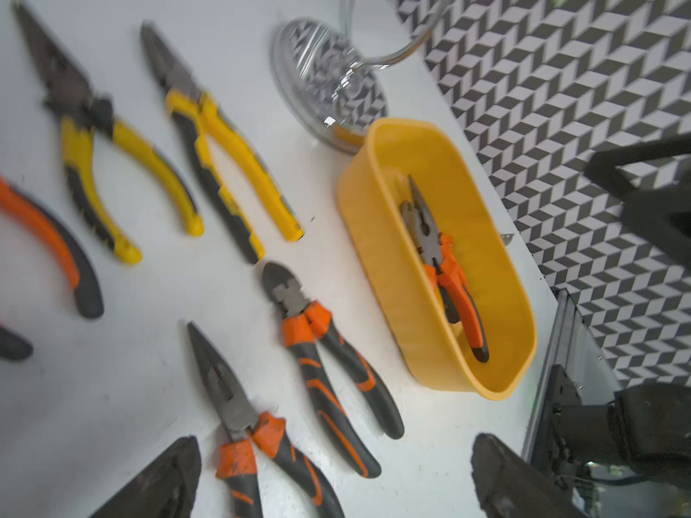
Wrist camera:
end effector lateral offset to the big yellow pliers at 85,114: Left by 14.0 centimetres
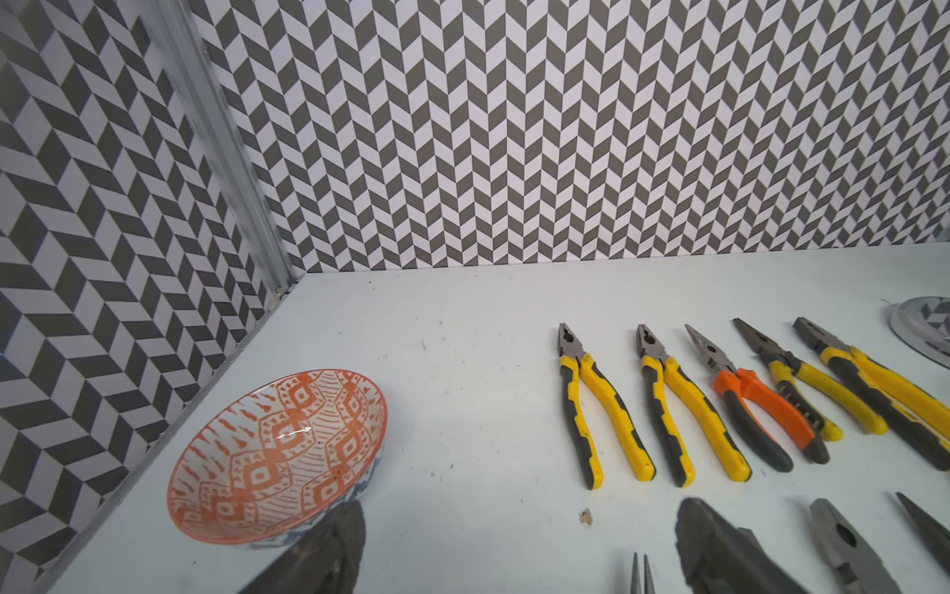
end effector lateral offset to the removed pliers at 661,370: Right by 15.1 centimetres
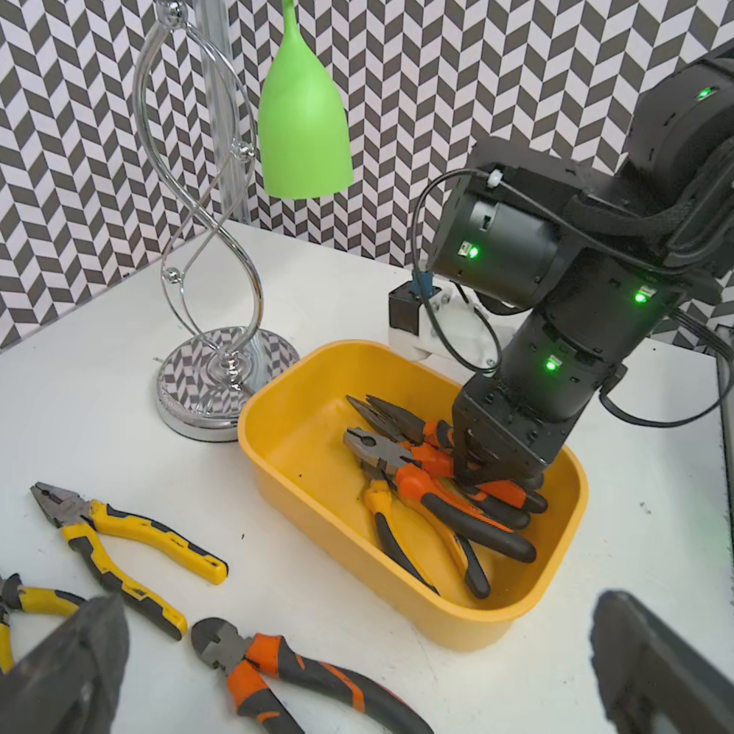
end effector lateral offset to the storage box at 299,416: Left by 3.0 centimetres
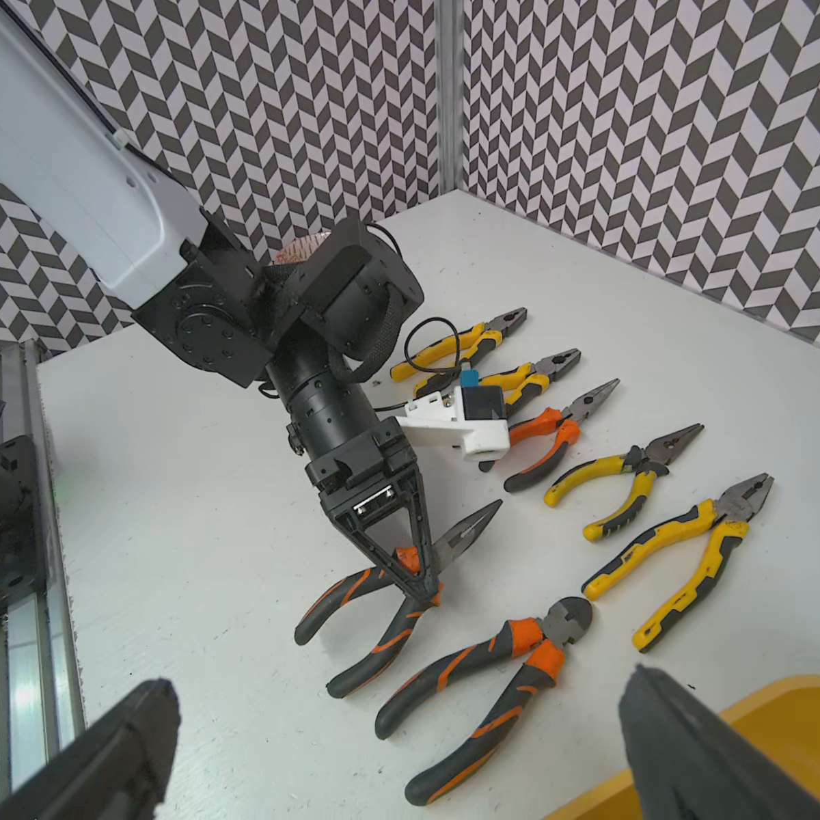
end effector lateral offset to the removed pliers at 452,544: Right by 5.9 centimetres
